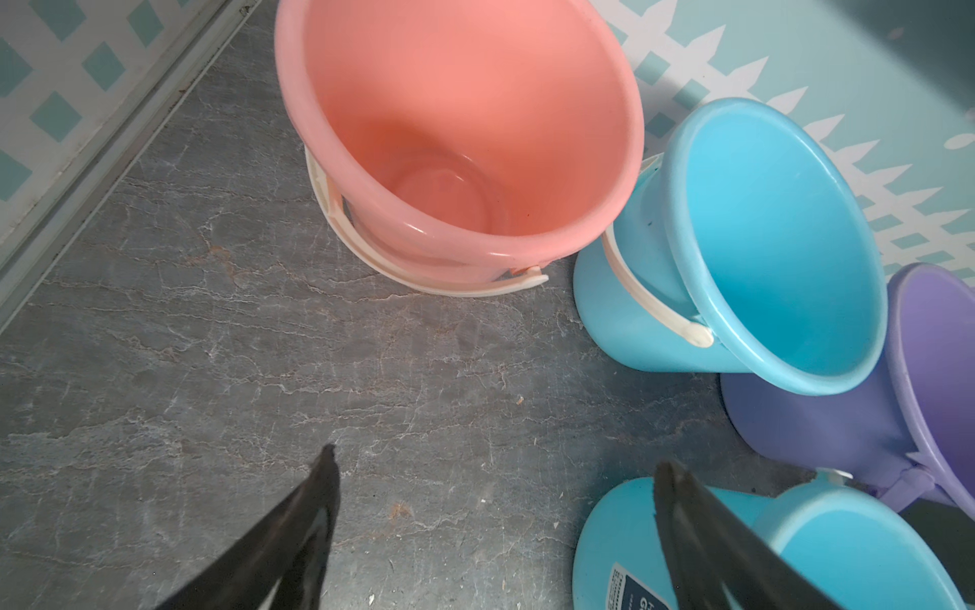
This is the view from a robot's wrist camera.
(1) If the camera panned right, would the blue bucket located at <733, 214>'s distance from the centre of the view grow?
Solution: no
(2) Does a leftward nudge carry the purple bucket located at <891, 430> toward the centre or away from the centre of the image?
Solution: toward the centre
